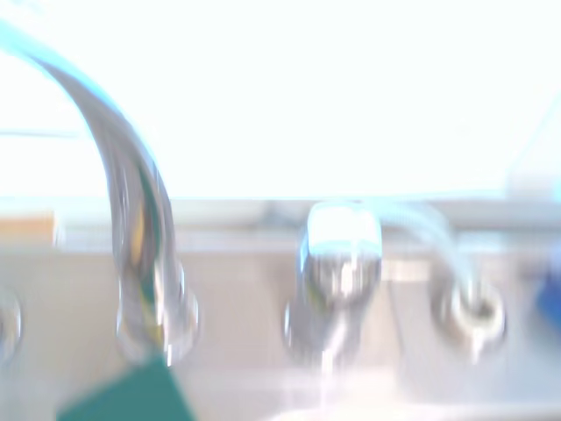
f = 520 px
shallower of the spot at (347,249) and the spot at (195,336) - The spot at (347,249)
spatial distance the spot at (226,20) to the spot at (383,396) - 26.9 cm
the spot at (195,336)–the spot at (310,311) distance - 7.4 cm
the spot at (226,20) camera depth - 37.1 cm
